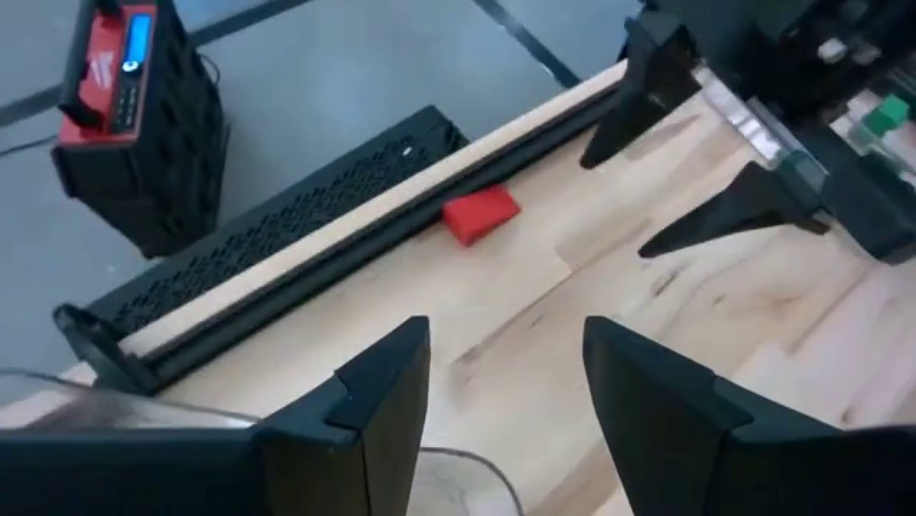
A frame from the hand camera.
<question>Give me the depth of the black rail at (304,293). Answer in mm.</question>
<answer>320 millimeters</answer>
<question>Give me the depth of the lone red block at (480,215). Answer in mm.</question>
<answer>353 millimeters</answer>
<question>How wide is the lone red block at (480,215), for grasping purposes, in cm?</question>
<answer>3.2 centimeters</answer>
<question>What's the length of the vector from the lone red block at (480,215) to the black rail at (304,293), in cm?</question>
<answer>13.9 centimeters</answer>
